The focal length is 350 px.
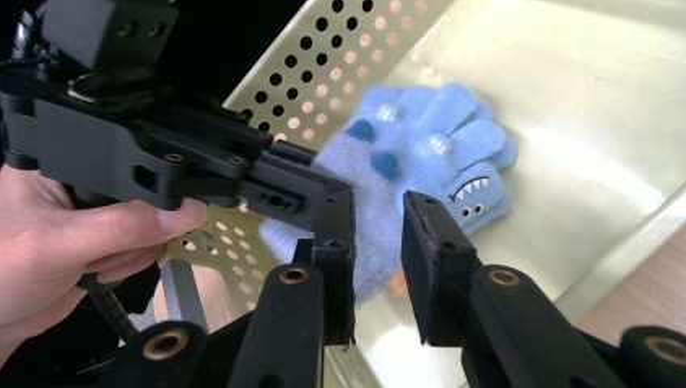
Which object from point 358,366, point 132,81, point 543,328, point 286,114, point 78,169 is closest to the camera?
point 543,328

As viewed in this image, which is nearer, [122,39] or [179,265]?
[122,39]

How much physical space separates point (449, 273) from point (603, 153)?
14.3 cm

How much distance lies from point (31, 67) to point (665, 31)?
0.277m

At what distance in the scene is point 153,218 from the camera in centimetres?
14.2

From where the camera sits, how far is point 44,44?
0.132 meters

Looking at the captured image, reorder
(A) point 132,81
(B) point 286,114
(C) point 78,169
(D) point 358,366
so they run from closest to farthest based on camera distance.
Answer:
(C) point 78,169 → (A) point 132,81 → (D) point 358,366 → (B) point 286,114

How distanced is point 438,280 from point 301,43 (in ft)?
0.659

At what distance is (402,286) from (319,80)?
0.478 ft

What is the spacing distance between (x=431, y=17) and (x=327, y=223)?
234 millimetres

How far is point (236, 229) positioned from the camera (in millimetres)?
264

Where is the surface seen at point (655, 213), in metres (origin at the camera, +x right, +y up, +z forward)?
(0.073, -0.005, 0.082)

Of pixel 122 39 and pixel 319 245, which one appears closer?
pixel 319 245

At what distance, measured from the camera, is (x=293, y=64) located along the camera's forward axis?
229 millimetres

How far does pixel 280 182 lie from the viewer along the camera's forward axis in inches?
5.63

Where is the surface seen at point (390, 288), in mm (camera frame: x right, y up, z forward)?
(27, -54, 202)

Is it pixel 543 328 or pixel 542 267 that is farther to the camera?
pixel 542 267

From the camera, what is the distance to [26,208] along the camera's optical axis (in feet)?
0.483

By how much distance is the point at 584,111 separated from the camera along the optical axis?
0.176 meters

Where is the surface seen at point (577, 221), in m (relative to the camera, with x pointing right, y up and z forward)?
(0.107, -0.013, 0.160)

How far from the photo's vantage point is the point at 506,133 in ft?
0.646

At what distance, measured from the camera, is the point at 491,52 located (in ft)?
0.731

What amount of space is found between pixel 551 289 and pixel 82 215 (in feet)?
0.660
